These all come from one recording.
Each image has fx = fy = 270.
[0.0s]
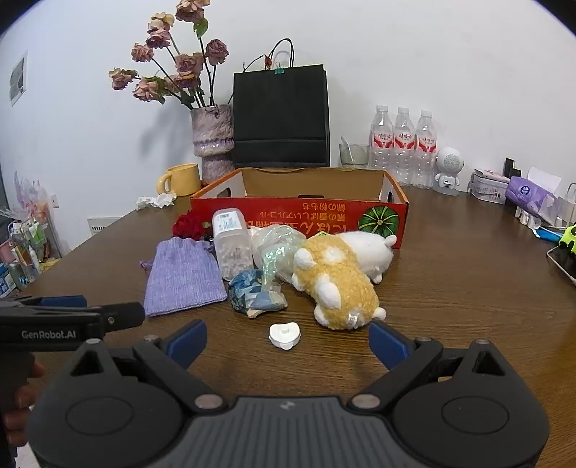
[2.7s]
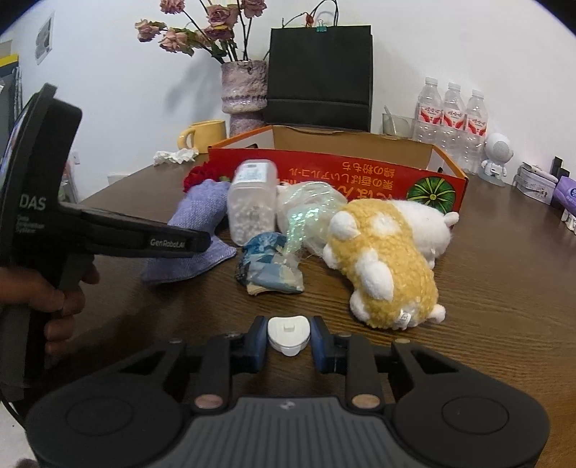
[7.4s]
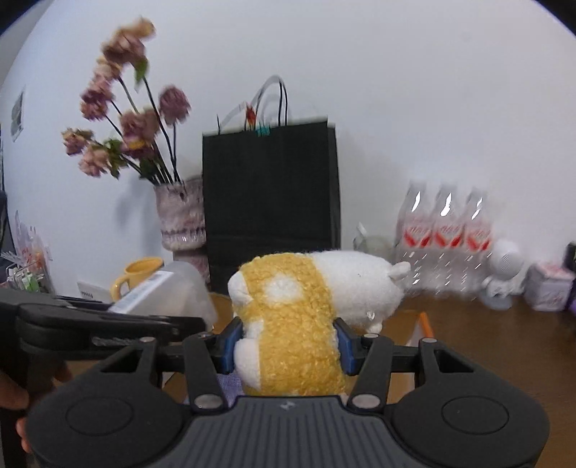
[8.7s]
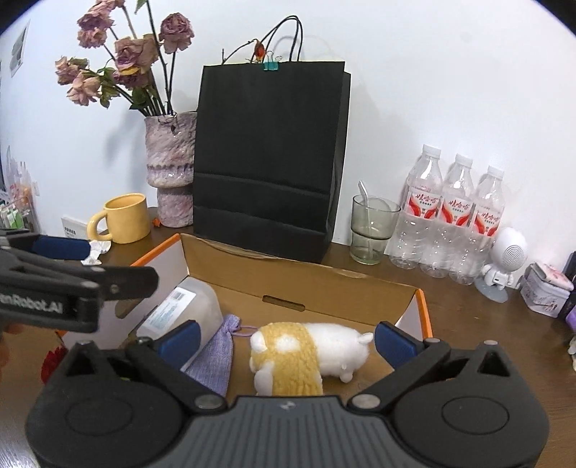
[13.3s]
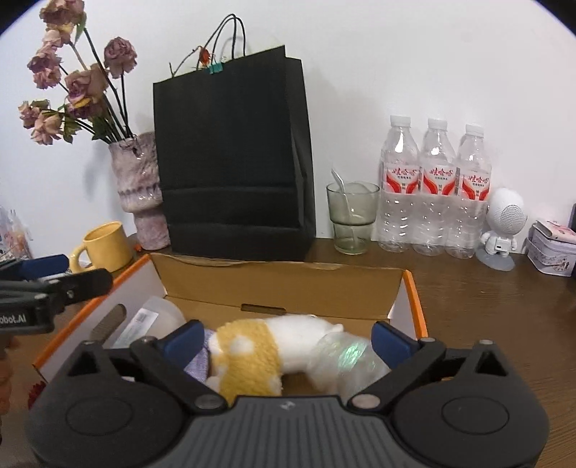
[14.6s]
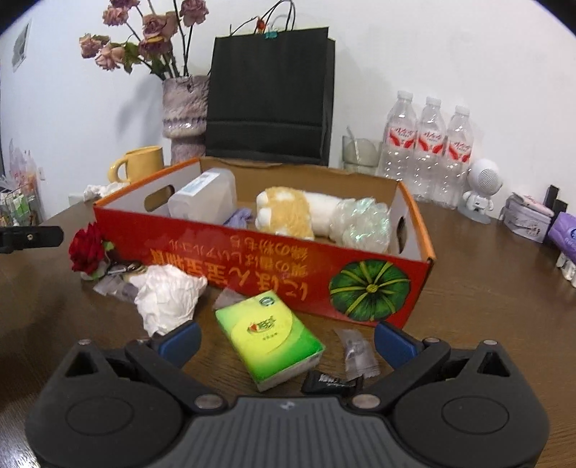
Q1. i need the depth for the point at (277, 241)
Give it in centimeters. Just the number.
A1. 18.8

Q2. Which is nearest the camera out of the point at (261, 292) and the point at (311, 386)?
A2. point at (311, 386)

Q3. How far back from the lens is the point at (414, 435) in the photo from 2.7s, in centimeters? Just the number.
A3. 4.1

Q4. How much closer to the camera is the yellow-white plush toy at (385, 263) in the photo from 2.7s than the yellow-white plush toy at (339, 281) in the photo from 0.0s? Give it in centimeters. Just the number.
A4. 7.4

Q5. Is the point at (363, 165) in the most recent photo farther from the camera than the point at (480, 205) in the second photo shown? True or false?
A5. True

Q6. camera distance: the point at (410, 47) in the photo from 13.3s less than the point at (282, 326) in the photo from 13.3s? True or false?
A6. False

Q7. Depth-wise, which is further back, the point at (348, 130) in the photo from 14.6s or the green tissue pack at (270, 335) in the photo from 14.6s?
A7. point at (348, 130) in the photo from 14.6s

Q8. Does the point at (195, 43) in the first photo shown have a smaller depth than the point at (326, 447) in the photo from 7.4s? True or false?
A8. False

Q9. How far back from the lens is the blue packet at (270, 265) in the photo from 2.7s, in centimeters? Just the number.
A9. 19.9

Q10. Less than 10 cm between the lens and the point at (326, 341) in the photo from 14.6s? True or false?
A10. False

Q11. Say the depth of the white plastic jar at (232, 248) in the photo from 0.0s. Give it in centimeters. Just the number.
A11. 30.1

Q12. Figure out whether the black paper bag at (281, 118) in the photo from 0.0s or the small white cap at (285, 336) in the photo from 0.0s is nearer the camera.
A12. small white cap

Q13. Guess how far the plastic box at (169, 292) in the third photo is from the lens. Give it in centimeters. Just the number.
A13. 18.7

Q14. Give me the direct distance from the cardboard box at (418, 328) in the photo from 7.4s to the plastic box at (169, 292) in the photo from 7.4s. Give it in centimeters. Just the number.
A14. 29.2

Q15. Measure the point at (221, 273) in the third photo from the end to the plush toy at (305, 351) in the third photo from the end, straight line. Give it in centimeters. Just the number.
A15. 19.3

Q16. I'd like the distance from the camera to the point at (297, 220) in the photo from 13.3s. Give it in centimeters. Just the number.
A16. 38.6

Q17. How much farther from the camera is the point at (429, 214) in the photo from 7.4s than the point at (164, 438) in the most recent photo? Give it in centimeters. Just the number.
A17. 39.8

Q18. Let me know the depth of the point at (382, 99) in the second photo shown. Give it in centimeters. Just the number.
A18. 58.2

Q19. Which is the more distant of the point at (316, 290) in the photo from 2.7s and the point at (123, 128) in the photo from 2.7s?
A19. point at (123, 128) in the photo from 2.7s

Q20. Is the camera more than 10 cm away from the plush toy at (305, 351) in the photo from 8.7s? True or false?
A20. True

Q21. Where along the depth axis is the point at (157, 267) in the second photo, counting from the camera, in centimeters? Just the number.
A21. 21.3

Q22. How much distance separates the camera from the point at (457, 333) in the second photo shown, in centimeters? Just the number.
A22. 16.5

